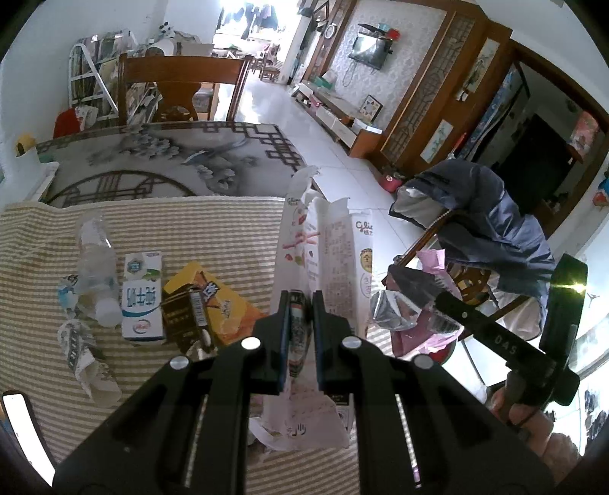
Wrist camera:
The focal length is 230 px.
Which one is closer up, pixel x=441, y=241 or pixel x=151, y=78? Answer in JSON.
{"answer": "pixel x=151, y=78"}
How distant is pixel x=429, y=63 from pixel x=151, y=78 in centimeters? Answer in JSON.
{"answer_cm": 249.9}
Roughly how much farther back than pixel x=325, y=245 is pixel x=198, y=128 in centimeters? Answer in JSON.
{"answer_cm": 39.6}
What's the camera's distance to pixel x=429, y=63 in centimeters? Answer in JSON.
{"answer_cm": 163.7}
